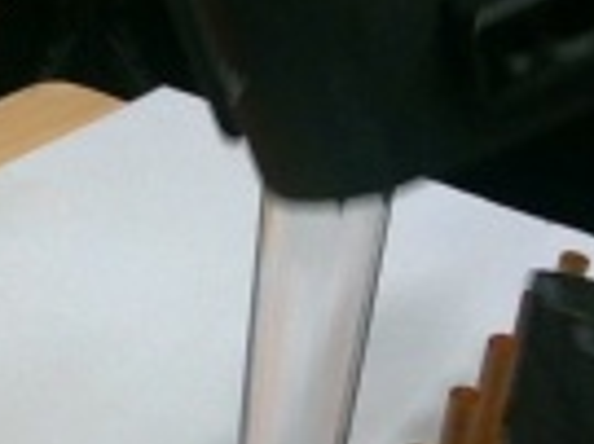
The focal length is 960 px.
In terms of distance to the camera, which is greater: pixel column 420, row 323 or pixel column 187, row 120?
Pixel column 187, row 120.
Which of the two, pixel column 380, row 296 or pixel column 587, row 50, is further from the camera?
Pixel column 380, row 296.
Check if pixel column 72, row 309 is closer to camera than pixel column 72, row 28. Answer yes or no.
Yes.
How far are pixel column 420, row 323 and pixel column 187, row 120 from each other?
Approx. 220 mm.
